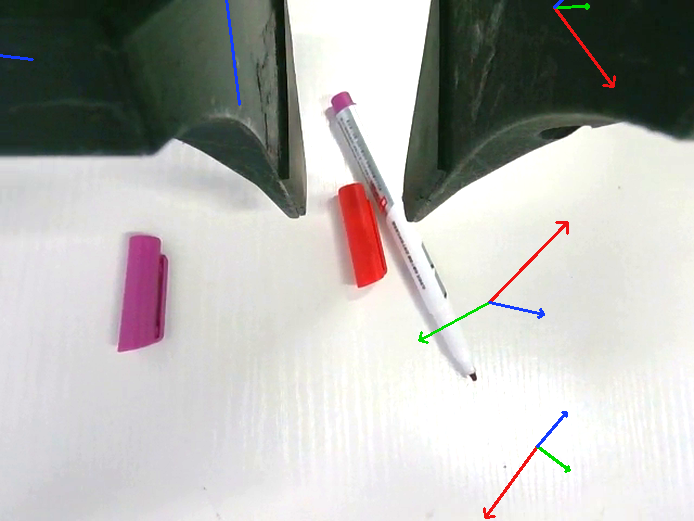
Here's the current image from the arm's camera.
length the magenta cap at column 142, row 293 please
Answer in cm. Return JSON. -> {"estimate_cm": 4.0}
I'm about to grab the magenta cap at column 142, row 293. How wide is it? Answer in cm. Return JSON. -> {"estimate_cm": 1.4}
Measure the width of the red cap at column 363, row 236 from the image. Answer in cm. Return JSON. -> {"estimate_cm": 1.4}
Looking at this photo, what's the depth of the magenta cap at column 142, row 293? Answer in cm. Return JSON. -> {"estimate_cm": 15.2}
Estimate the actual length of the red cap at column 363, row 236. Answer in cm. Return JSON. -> {"estimate_cm": 4.1}
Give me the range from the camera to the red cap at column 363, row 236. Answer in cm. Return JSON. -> {"estimate_cm": 17.2}
